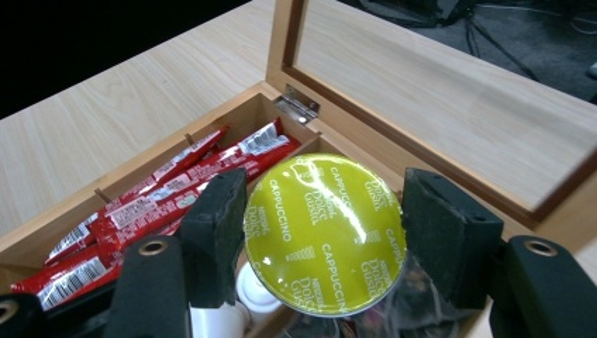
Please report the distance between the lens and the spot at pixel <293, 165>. 9.4 cm
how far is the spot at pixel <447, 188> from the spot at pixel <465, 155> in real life 24.2 cm
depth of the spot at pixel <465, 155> 28.8 cm
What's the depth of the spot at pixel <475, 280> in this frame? 6.8 cm
